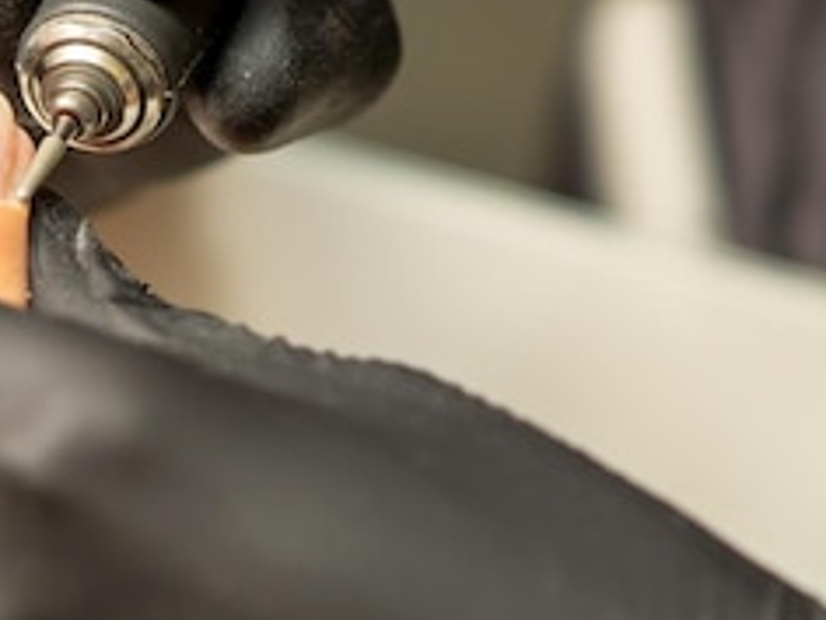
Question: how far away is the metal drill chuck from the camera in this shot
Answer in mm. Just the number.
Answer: 420

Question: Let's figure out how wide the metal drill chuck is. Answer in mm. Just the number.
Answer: 20

